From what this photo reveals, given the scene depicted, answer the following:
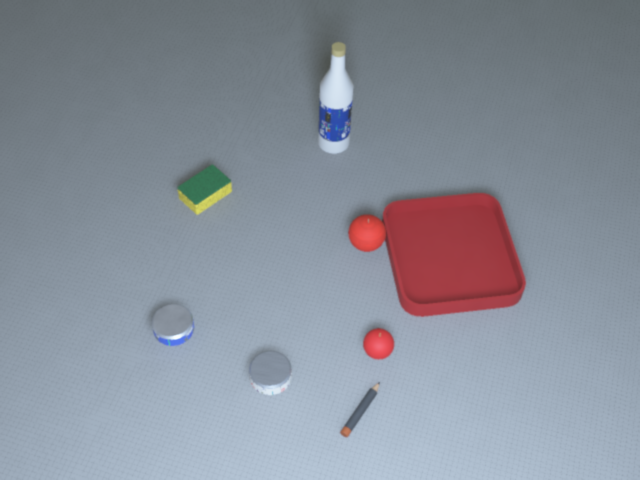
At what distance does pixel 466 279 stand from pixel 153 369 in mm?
693

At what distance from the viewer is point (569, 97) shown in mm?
2367

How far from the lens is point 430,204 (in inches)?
83.32

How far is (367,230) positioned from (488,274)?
283mm

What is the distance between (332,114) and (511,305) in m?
0.591

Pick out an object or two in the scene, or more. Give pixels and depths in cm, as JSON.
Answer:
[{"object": "bottle", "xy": [335, 104], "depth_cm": 210.1}]

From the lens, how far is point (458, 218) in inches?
83.35

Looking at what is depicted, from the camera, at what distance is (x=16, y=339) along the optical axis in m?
1.902

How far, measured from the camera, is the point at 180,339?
1.885 meters

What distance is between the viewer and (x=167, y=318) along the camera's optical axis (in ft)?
6.234

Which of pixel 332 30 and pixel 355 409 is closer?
pixel 355 409

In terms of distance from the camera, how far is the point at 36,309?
1.946 meters

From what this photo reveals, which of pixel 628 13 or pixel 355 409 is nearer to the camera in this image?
pixel 355 409

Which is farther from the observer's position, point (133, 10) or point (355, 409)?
point (133, 10)

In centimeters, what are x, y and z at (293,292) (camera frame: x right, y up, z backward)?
(-5.7, -11.3, -198.8)

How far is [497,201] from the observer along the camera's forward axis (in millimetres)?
2104

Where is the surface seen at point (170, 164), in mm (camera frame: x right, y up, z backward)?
(-354, 179, -2197)

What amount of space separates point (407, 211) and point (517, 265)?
284mm
